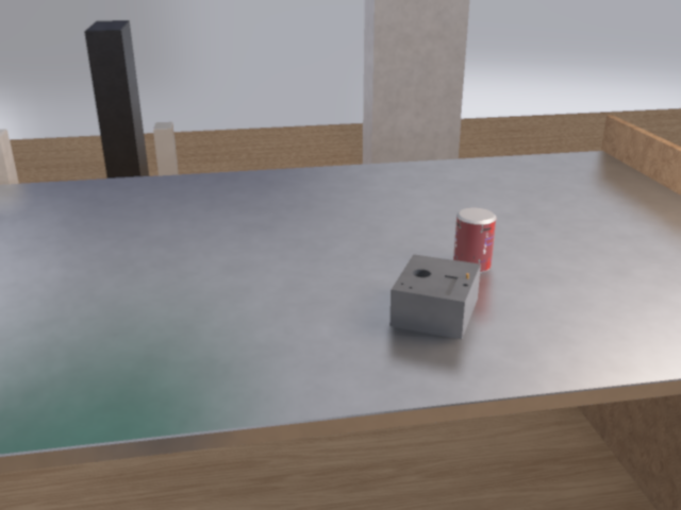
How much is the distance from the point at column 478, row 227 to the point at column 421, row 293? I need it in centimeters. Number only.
24.0
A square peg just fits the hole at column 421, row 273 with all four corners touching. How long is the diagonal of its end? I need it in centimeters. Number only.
3.2
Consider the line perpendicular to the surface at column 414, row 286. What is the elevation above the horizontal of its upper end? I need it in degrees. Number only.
90
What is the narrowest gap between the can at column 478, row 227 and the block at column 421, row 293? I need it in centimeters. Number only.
9.2
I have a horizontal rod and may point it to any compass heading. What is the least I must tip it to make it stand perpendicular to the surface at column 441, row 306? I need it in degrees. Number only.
0
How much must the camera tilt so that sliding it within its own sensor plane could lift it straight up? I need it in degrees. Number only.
25
